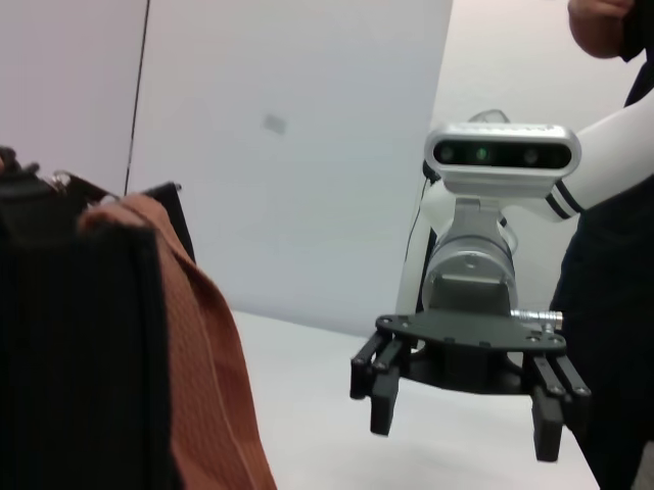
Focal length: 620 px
how far is the spot at pixel [285, 200] from the spot at pixel [402, 233] in real life
Round it. Spell it out. Answer: Six inches.
how far is the spot at pixel [211, 14] from the spot at pixel [244, 164] in real life
Round it. Spell it out. Answer: Eight inches.
how far is the spot at pixel [285, 308] from the spot at pixel [399, 164] in real life
Round it. Spell it out. Answer: Ten inches.
what depth is the spot at pixel [399, 164] at
Round it. Spell it out. Answer: Thirty-two inches.
